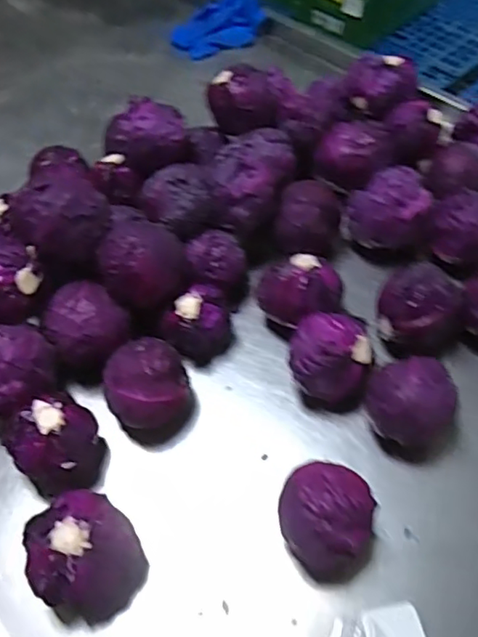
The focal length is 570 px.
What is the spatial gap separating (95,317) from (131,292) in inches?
2.24

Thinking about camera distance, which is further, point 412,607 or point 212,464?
point 212,464

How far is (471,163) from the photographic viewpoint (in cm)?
88.7

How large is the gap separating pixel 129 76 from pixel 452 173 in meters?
0.729

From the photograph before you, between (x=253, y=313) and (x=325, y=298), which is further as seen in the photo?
(x=253, y=313)

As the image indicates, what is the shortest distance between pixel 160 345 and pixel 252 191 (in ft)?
0.884

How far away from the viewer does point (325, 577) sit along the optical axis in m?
0.633

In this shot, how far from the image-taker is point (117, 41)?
4.369ft

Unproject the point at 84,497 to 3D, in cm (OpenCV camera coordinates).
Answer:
(-17.1, 19.8, 62.3)

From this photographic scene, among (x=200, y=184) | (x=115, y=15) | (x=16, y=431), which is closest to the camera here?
(x=16, y=431)

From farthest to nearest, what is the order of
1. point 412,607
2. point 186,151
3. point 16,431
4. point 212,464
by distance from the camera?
point 186,151 > point 212,464 > point 16,431 > point 412,607

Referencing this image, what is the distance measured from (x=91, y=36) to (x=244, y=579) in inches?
49.03

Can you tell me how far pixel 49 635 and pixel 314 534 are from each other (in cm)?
32.1

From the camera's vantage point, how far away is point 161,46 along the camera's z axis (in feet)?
4.236

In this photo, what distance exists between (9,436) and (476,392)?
1.945ft

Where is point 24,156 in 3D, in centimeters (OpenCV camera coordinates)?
(-41.3, -31.1, 111.0)

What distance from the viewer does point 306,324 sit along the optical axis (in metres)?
0.735

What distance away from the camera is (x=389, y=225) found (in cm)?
84.0

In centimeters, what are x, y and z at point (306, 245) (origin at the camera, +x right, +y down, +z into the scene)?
(10.4, -11.1, 88.3)

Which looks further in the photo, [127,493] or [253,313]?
[253,313]

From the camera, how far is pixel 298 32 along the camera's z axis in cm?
126.6

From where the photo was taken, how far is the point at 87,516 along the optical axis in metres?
0.593

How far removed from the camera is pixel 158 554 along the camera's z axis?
26.54 inches
